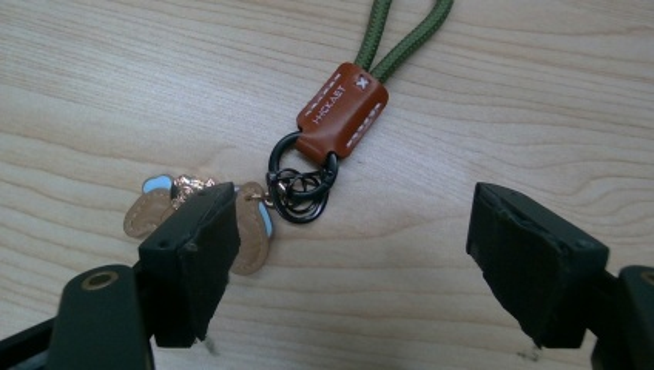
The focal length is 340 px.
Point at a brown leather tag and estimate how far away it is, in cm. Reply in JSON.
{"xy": [150, 210], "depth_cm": 13.1}
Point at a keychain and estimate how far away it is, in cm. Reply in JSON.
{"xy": [337, 117], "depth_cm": 12.6}
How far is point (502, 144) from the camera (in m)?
0.140
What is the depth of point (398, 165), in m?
0.138
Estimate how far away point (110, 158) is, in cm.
13.7
